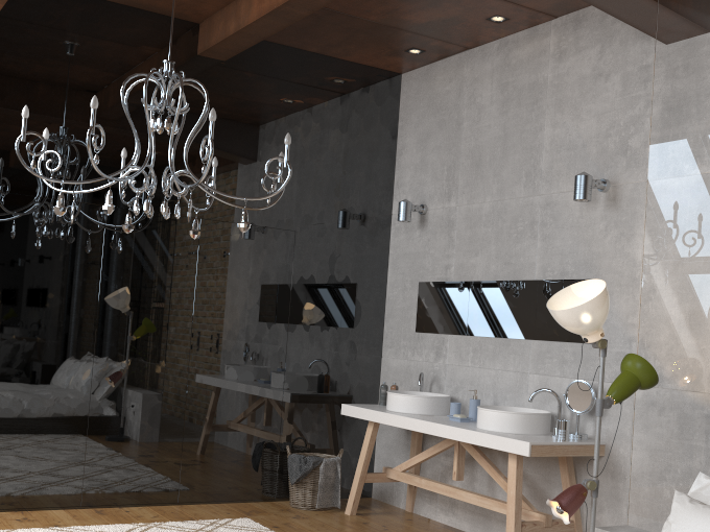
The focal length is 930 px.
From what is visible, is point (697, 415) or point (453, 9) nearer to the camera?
point (697, 415)

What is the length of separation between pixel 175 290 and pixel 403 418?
1.82m

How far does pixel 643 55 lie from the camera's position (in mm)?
5223

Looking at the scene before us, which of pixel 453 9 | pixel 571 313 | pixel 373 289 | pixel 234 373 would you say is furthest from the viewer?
pixel 373 289

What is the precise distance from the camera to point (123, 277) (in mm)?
6244

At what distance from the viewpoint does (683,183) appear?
13.4 feet

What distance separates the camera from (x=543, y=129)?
5891mm

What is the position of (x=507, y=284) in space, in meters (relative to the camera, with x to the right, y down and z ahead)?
(1.00, 0.12, 6.03)

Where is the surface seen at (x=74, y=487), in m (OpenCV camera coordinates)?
(-1.83, 1.45, 6.04)

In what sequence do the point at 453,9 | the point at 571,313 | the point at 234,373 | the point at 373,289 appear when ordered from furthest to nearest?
the point at 373,289 → the point at 234,373 → the point at 453,9 → the point at 571,313

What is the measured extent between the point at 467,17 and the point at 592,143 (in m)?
1.22

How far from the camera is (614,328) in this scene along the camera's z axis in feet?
17.1

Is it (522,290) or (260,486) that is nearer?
(522,290)

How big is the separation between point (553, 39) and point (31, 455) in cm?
425

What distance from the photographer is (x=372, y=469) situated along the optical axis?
23.6ft

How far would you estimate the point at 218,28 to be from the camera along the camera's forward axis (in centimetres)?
624

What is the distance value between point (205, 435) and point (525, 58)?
3382mm

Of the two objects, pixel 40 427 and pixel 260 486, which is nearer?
pixel 40 427

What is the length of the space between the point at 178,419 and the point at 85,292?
1086 millimetres

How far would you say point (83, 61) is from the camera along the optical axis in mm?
6147

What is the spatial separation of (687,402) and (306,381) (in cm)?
348

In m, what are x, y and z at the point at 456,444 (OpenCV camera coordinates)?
(0.65, 1.14, 5.87)

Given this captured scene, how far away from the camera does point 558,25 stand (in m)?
5.87
